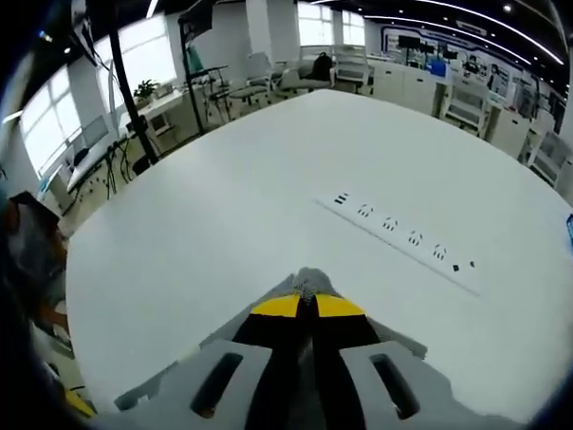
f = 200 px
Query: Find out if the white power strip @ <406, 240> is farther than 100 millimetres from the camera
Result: yep
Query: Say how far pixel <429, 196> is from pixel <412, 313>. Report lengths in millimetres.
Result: 208 millimetres
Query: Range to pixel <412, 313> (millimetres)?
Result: 170 millimetres
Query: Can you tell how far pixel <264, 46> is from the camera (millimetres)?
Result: 3071 millimetres
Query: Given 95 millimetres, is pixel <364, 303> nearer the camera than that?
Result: nope
